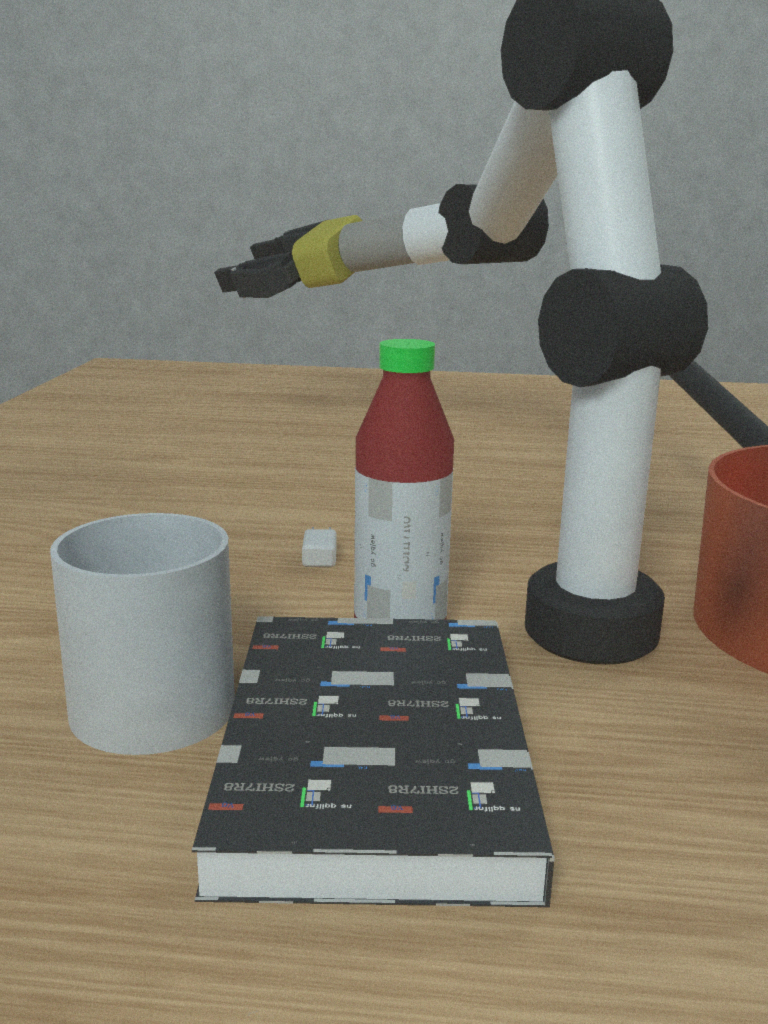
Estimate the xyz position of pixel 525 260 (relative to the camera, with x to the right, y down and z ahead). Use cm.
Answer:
(11.5, -20.5, 78.9)

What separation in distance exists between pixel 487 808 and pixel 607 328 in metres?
0.243

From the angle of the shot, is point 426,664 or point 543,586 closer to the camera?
point 426,664

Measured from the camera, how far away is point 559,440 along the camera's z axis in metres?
0.998

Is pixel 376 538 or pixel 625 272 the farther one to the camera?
pixel 376 538

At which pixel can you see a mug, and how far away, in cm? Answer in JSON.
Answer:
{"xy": [145, 631], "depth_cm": 43.7}

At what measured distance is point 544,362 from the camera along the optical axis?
380.2 cm

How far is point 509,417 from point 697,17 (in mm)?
3015

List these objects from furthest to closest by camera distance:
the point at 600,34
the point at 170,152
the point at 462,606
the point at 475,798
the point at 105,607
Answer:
the point at 170,152
the point at 462,606
the point at 600,34
the point at 105,607
the point at 475,798

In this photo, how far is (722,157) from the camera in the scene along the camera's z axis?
141.30 inches

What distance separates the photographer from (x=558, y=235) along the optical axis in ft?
11.944

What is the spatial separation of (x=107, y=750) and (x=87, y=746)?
0.038 ft

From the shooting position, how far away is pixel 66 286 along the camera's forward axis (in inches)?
140.55

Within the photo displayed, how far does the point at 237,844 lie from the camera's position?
36.3 cm

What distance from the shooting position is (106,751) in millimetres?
460

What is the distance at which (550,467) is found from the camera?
90.8cm

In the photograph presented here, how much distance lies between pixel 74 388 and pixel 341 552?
2.042ft

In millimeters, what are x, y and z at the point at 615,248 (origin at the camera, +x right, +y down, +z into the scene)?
(118, -135, 494)

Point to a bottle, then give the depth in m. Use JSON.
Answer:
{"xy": [403, 491], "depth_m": 0.522}
